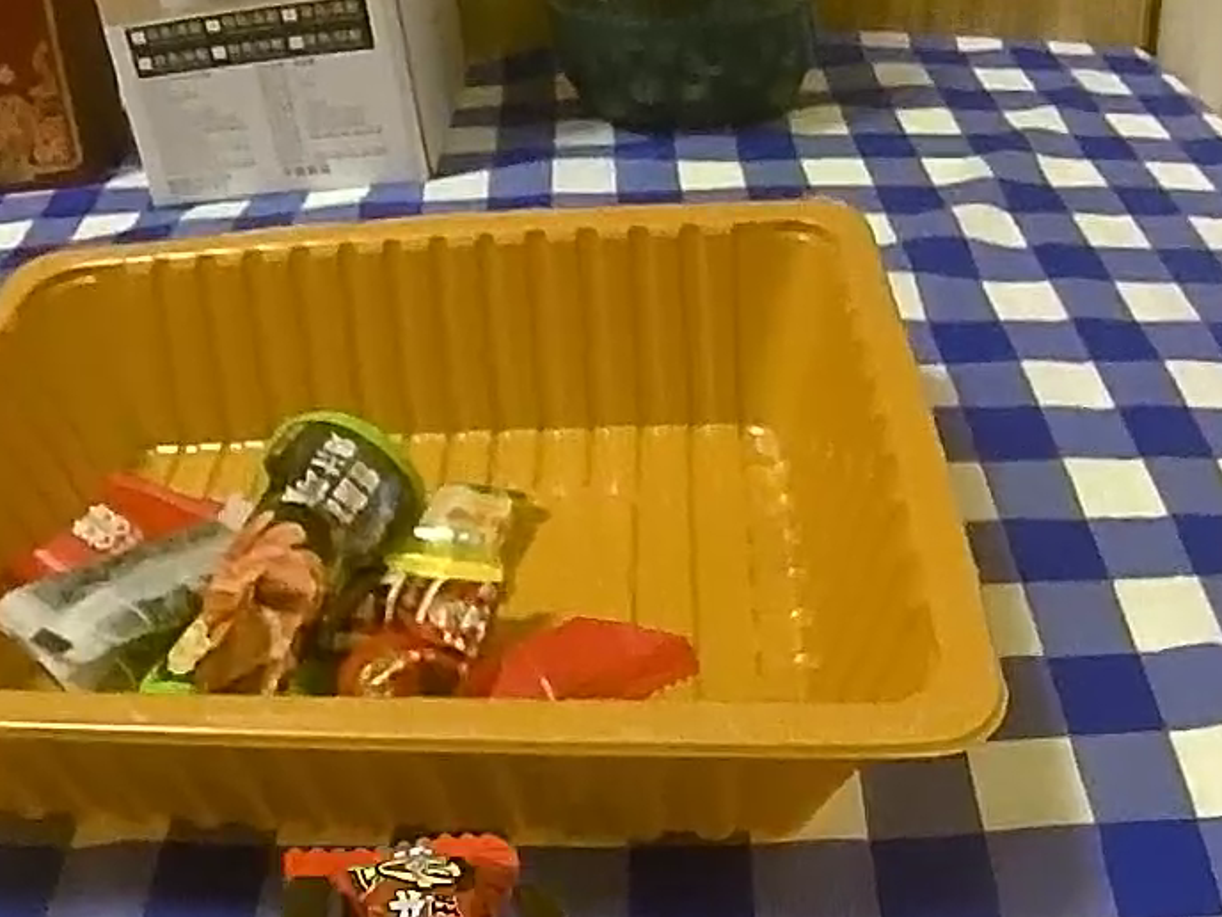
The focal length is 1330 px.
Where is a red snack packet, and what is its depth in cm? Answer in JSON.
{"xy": [576, 654], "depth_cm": 27.6}
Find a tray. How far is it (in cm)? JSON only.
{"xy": [693, 382], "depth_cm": 39.6}
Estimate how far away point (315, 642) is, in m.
0.323
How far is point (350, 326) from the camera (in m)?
0.407
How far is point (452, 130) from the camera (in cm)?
60.0
